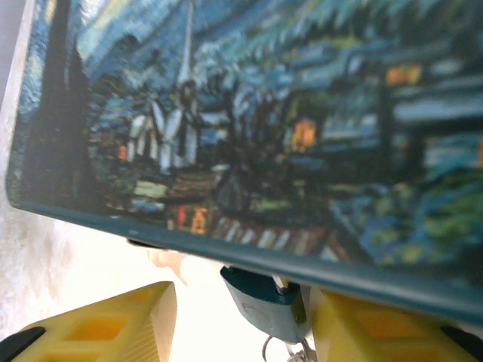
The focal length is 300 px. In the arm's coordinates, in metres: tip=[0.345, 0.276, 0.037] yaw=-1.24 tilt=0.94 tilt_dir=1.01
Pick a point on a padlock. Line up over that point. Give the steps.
Padlock: pixel (266, 308)
Where the gripper would land: (243, 296)
Gap right in the image ~ 0.011 m
Gap up in the image ~ -0.002 m
Image right, in the arm's axes = (cos(yaw), sin(yaw)) = (cos(-1.24), sin(-1.24)) = (0.325, -0.946)
Image up, in the arm's axes = (-sin(yaw), cos(yaw)) = (0.946, 0.325)
Move = gap right * image right + gap up * image up = 0.011 * (0.325, -0.946) + (-0.002) * (0.946, 0.325) = (0.002, -0.011) m
New position = tip + move = (0.345, 0.276) + (0.002, -0.011) = (0.347, 0.265) m
Length of the move = sqrt(0.002**2 + (-0.011)**2) = 0.011 m
Already lined up (within 0.02 m)? 0.011 < 0.02, so yes
